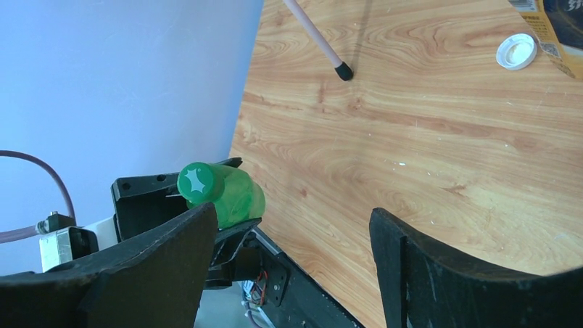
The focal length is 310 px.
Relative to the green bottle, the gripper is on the right.
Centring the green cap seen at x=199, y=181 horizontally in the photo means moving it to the right.
